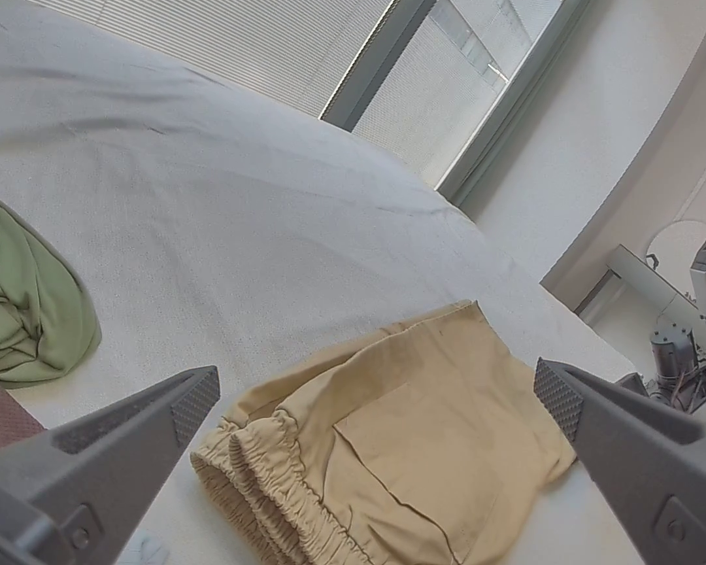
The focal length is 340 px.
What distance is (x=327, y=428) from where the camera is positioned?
0.715 feet

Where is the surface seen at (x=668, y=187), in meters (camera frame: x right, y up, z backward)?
(2.313, 0.560, -1.815)

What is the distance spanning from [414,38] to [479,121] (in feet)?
2.844

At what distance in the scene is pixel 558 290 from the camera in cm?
238.4

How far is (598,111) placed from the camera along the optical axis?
1.556 metres

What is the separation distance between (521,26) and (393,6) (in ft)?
3.172

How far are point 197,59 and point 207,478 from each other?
1.270m

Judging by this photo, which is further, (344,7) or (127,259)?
(344,7)

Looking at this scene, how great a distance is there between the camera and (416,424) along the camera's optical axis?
0.941ft

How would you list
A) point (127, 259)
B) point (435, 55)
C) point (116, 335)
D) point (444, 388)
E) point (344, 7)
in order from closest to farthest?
point (116, 335) → point (127, 259) → point (444, 388) → point (344, 7) → point (435, 55)

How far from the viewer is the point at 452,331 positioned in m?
0.473

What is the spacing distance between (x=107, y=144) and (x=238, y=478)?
39.1 centimetres

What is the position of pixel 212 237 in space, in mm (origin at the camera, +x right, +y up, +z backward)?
(-150, 43, -347)

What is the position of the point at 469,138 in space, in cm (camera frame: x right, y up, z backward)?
(75.8, 90.9, -197.9)

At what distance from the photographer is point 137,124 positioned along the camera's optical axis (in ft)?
1.333

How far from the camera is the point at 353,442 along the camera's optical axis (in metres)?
0.226

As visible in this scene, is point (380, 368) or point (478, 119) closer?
point (380, 368)

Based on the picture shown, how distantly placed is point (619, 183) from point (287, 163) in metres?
2.020

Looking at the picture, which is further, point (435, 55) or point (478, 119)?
point (478, 119)

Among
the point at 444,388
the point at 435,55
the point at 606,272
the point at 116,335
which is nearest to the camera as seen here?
the point at 116,335

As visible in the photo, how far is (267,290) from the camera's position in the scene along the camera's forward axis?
343 millimetres

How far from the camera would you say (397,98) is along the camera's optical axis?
149.5 centimetres

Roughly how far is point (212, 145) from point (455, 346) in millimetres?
487
